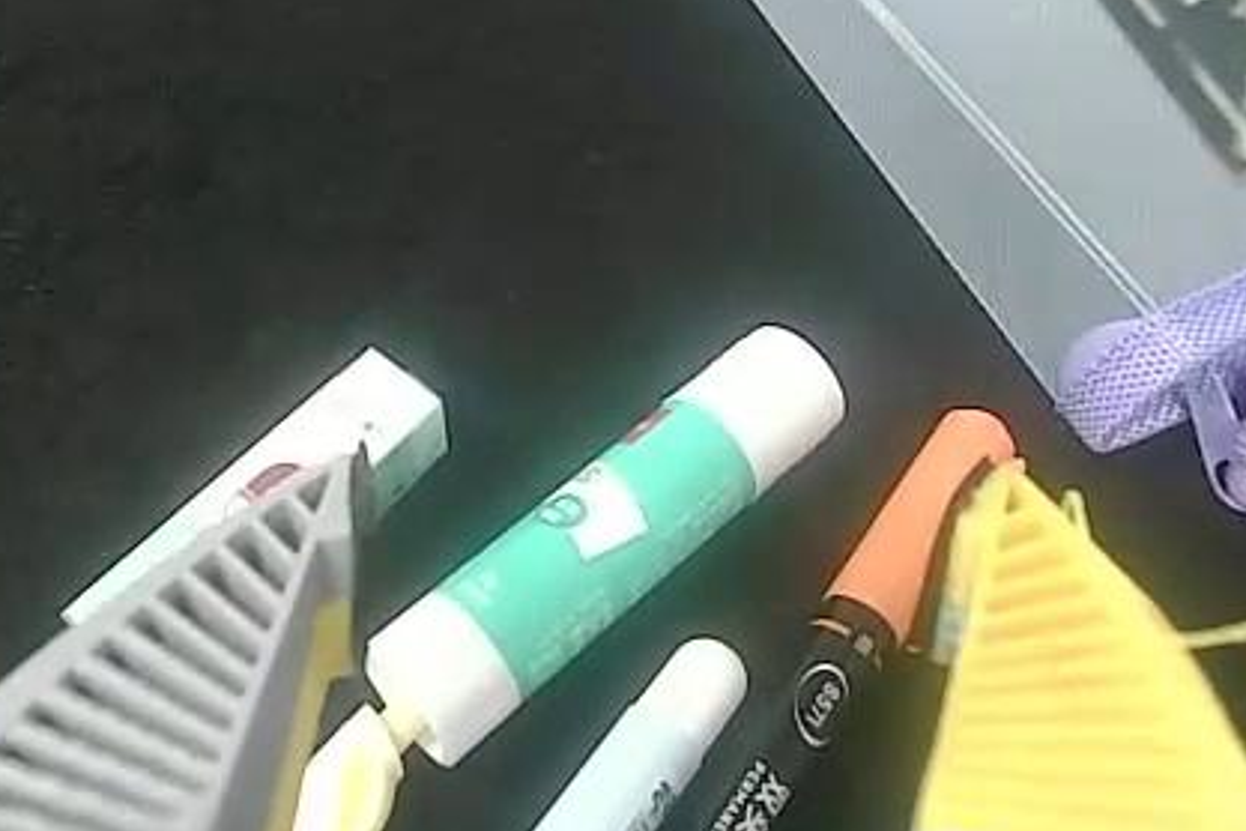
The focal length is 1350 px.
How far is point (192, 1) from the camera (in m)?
0.292
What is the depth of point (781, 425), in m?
0.209
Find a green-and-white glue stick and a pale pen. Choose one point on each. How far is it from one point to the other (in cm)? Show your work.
Green-and-white glue stick: pixel (608, 536), depth ≈ 19.7 cm
Pale pen: pixel (593, 820), depth ≈ 17.8 cm
Difference across the image ≈ 3.3 cm
Depth difference = 19.7 - 17.8 = 1.9 cm
Total distance = sqrt(difference across the image^2 + depth difference^2) = sqrt(3.3^2 + 1.9^2) = 3.8 cm
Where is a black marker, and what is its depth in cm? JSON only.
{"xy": [832, 656], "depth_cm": 19.1}
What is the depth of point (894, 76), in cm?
26.9
